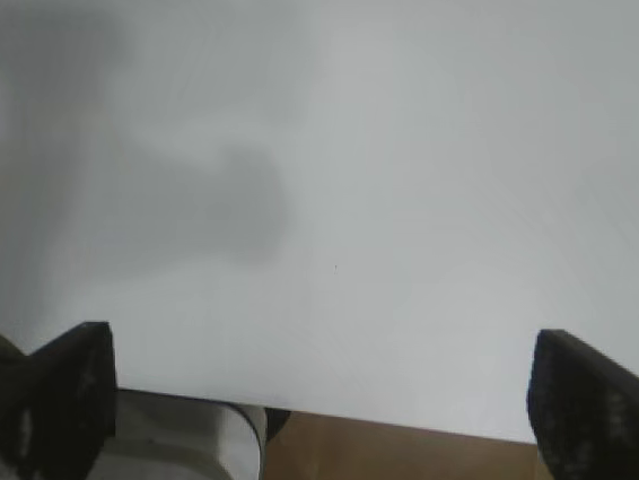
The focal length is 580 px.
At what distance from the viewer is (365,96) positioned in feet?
1.053

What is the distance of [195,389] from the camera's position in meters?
0.319

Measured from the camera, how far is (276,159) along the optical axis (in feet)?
1.053

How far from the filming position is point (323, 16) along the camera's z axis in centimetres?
32.1

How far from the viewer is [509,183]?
12.61 inches

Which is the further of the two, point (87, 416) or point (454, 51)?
point (454, 51)

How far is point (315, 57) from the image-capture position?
12.64 inches

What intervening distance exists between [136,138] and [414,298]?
178 mm

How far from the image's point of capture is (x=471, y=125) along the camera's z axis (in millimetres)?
321

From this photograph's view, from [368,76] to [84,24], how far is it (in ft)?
0.528

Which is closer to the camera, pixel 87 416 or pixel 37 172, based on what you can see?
pixel 87 416

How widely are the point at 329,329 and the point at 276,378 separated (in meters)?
0.039

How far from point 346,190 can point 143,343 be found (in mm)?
138

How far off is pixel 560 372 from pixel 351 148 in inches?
8.88

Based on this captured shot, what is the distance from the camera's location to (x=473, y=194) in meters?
0.320

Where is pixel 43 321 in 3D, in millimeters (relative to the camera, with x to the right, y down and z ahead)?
(-150, 44, 320)

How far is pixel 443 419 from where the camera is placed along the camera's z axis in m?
0.317

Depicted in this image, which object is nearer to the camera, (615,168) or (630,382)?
(630,382)

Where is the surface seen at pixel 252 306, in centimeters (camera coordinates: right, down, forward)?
(-3.7, 3.7, 32.0)

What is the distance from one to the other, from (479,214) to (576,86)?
3.53 inches

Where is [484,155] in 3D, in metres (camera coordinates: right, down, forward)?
(0.092, -0.047, 0.320)
